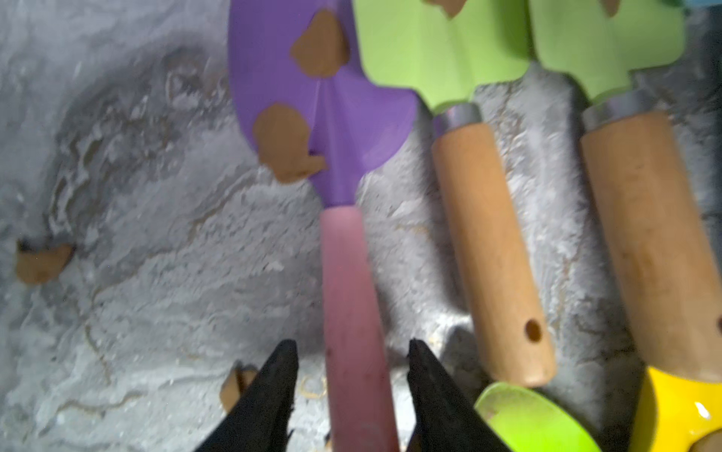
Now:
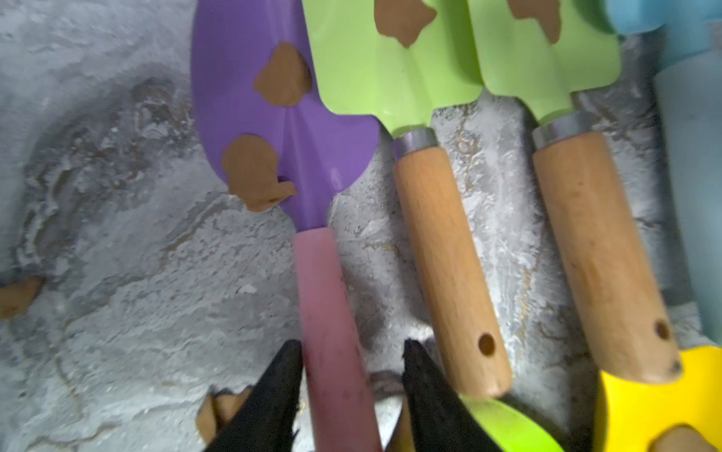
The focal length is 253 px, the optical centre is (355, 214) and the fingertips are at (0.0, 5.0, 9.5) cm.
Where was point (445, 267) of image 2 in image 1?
[491, 248]
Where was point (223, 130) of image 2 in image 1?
[257, 101]
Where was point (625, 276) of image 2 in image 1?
[686, 267]
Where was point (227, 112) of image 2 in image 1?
[261, 81]
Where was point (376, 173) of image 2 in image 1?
[411, 152]
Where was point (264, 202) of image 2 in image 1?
[293, 174]
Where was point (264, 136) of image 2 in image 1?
[296, 107]
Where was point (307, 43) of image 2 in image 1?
[350, 10]
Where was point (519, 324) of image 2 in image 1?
[554, 315]
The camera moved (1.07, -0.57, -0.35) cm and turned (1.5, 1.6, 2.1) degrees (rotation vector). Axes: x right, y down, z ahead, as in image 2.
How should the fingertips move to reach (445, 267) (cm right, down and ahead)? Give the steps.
In image 1: (491, 248)
Lens distortion: small
Without the rotation = (491, 248) rotated by (-1.5, -1.6, -2.1) degrees = (484, 249)
Shift in x = 484 - 445 = 39 px
Pixels from centre = 484 - 355 = 129 px
Depth = (focal length * move right - pixels from centre * move ahead) / shift = (253 * 1.07 - 129 * (-0.35)) / 39 = (270.71 - (-45.15)) / 39 = 315.86 / 39 = 8.1 cm
Right of the camera = (x - centre x) * depth / focal length = (445 - 355) * 8.1 / 253 = 2.9 cm
Down from the camera = (y - centre y) * depth / focal length = (267 - 214) * 8.1 / 253 = 1.7 cm
Offset = (right, down, depth) - fingertips = (2.9, 1.7, 8.1) - (0.0, 5.0, 9.5) = (2.9, -3.3, -1.4) cm
Would closing now pinch that exact spot? no
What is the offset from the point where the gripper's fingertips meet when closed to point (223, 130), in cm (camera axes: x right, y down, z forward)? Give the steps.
In image 1: (257, 101)
Lens distortion: small
Without the rotation = (257, 101) rotated by (-1.5, -1.6, -2.1) degrees = (246, 111)
Shift in x = 246 - 223 = 23 px
Pixels from centre = 246 - 355 = -109 px
Depth = (focal length * move right - pixels from centre * move ahead) / shift = (253 * 1.07 - (-109) * (-0.35)) / 23 = (270.71 - 38.15) / 23 = 232.56 / 23 = 10.1 cm
Right of the camera: about -5.3 cm
Down from the camera: about -3.1 cm
Offset = (right, down, depth) - fingertips = (-5.3, -3.1, 10.1) - (0.0, 5.0, 9.5) = (-5.3, -8.1, 0.6) cm
Would closing now pinch that exact spot? no
